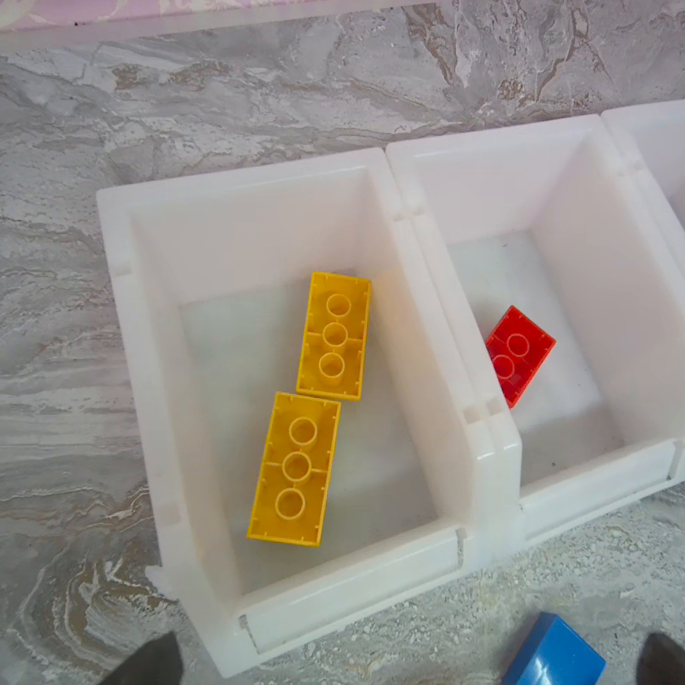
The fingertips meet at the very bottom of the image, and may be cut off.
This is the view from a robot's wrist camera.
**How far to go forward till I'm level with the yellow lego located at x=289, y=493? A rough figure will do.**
5 in

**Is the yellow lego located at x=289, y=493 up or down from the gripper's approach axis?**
down

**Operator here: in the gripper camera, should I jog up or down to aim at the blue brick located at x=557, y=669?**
down

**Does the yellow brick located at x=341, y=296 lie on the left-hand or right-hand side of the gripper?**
left

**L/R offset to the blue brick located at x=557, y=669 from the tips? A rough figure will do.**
3 in right

